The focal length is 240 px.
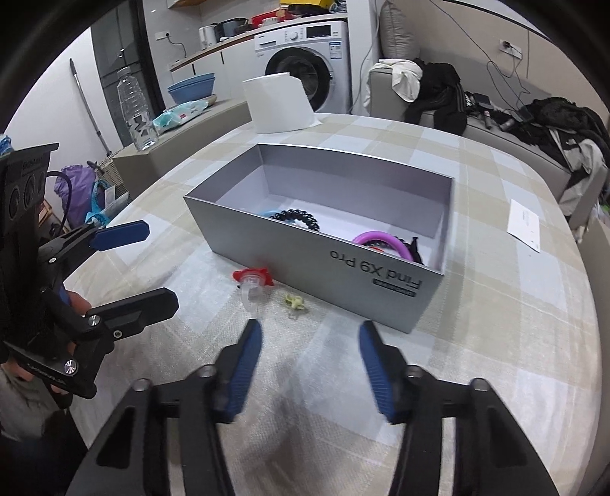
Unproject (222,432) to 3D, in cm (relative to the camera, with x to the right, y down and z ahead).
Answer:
(-5.4, 10.0, 10.7)

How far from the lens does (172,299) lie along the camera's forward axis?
0.11m

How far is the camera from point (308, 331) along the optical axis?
5.85 inches

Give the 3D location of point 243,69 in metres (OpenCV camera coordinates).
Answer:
(-0.480, -1.370, 1.170)

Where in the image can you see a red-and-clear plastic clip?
(252,284)

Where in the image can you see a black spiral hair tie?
[299, 216]

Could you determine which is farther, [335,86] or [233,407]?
[335,86]

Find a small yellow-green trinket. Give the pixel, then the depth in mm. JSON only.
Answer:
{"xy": [294, 301], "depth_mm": 155}

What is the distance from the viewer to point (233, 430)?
0.11 meters

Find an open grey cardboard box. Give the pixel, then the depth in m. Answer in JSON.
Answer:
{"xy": [289, 244], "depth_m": 0.131}

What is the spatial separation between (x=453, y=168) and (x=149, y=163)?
561 millimetres

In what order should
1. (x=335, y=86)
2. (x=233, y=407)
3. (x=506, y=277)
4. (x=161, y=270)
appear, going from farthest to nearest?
(x=335, y=86), (x=161, y=270), (x=506, y=277), (x=233, y=407)

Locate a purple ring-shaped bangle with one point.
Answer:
(376,241)

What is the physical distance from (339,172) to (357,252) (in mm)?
110

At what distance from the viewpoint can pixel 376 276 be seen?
0.370ft

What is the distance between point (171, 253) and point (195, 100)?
0.64 m

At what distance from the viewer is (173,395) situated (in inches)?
2.47

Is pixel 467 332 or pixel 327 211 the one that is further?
pixel 327 211

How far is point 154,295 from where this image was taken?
10.0cm

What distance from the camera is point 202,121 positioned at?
0.43m

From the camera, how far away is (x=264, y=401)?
120mm

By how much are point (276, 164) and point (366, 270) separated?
15.7 cm
